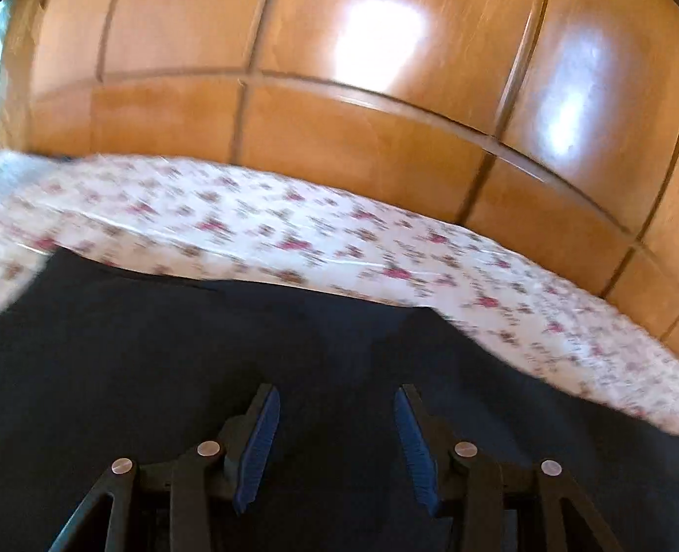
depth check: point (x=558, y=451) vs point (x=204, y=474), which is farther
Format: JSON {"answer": "point (x=558, y=451)"}
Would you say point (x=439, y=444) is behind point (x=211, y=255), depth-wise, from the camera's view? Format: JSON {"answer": false}
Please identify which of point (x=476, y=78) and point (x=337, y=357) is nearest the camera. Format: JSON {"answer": "point (x=337, y=357)"}
